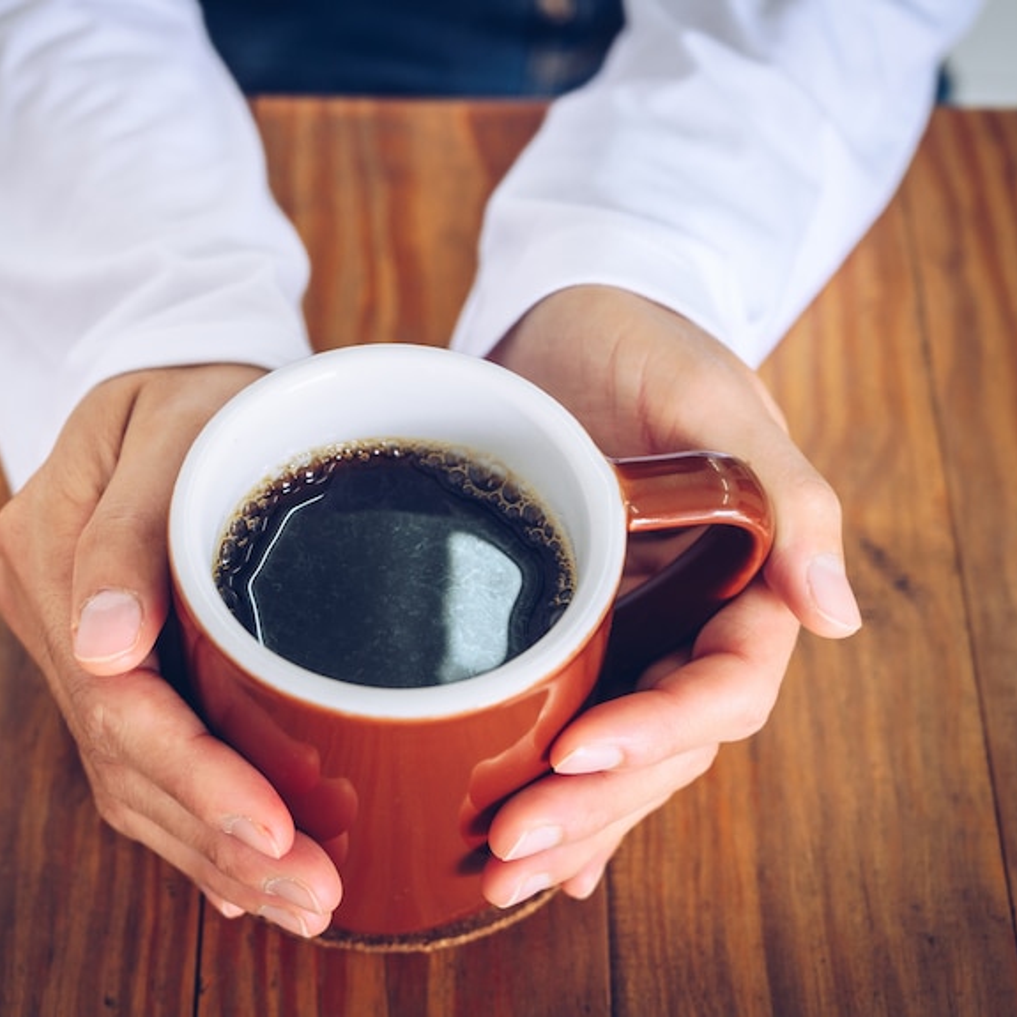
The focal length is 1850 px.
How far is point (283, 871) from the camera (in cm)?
36.0
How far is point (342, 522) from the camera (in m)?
0.373
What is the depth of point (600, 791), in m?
0.368
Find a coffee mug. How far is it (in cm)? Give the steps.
Position in the image: (457, 727)
Endpoints: (329, 934), (563, 409)
Size in pixels = sqrt((563 - 329)^2 + (934 - 409)^2) = 575 px
True size ≈ 10.8 cm
Distance = focal length * true size / size in pixels = 1850 * 10.8 / 575 = 34.7 cm
